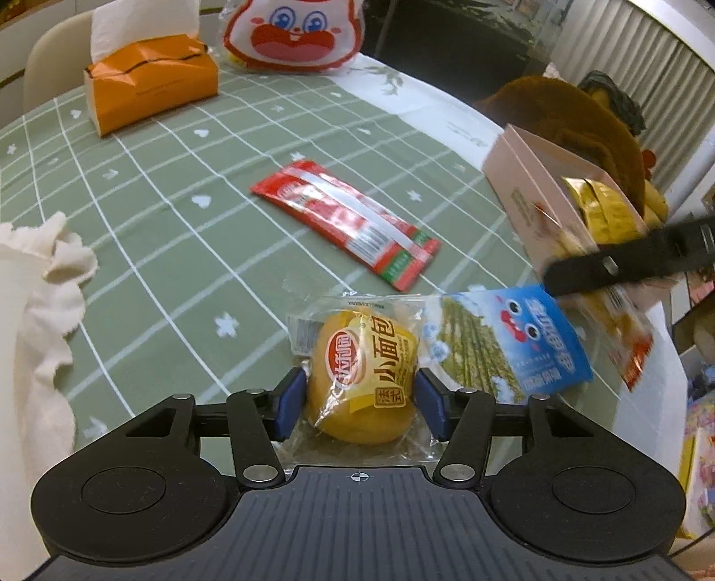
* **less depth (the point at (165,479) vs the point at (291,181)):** the point at (165,479)
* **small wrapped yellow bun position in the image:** (364,380)
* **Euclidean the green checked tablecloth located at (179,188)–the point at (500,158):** 12.5 inches
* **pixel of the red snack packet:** (346,219)
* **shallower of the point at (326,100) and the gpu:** no gpu visible
